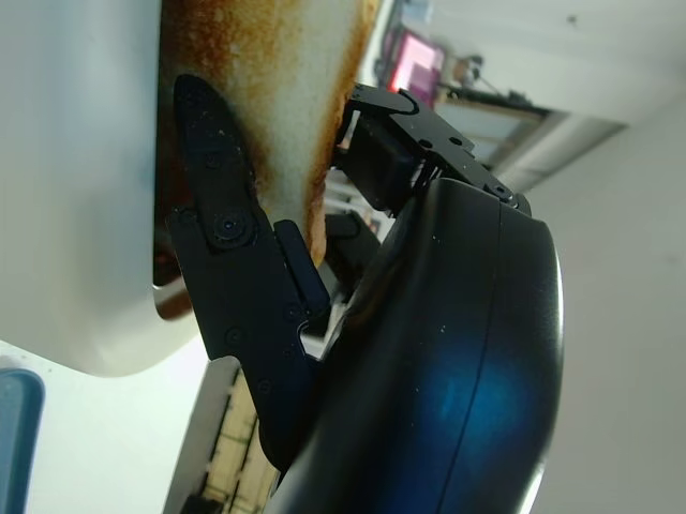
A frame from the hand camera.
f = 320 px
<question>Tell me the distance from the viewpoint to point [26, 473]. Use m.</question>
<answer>0.232</answer>
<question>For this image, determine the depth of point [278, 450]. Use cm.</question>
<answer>6.5</answer>
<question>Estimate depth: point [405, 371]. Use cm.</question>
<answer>5.6</answer>
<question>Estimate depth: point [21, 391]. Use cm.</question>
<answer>22.2</answer>
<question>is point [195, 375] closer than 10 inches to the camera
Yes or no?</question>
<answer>no</answer>
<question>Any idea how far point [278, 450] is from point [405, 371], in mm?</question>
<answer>32</answer>
